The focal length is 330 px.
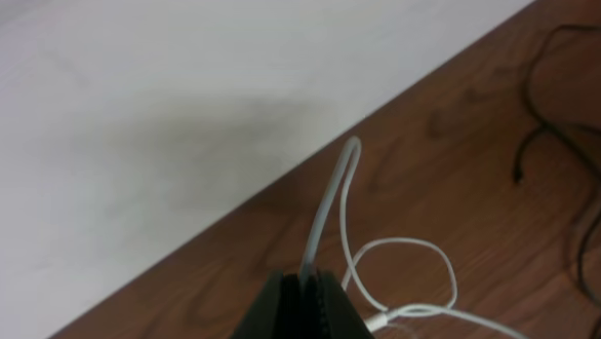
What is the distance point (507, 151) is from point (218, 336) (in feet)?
1.57

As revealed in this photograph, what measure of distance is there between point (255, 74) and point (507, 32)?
19.59 inches

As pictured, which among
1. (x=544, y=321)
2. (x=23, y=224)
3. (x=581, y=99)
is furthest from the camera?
(x=581, y=99)

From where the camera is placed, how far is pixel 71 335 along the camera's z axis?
18.56 inches

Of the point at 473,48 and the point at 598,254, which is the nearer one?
the point at 598,254

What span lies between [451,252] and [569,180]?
193 mm

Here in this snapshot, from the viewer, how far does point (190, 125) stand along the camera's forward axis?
0.36m

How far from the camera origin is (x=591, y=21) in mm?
569

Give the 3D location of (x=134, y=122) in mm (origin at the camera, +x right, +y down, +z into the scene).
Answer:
(-161, -45, 323)

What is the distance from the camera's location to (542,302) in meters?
0.38

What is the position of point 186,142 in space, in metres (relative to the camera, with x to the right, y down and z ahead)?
(-0.129, -0.031, 0.375)

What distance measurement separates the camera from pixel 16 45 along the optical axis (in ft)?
0.76

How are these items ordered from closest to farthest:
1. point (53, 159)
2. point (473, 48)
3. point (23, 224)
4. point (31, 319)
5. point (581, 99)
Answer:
point (53, 159) → point (23, 224) → point (31, 319) → point (581, 99) → point (473, 48)

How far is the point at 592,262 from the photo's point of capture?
0.39 meters

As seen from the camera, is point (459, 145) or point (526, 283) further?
point (459, 145)

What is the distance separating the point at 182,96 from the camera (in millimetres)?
332

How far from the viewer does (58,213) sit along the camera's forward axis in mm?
343

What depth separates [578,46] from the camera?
547mm

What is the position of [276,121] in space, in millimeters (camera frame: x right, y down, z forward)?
(-32, -63, 438)

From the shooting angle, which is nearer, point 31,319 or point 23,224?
point 23,224

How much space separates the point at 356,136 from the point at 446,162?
0.14 meters

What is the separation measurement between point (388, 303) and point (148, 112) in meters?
0.35

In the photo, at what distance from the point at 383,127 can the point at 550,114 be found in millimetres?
248
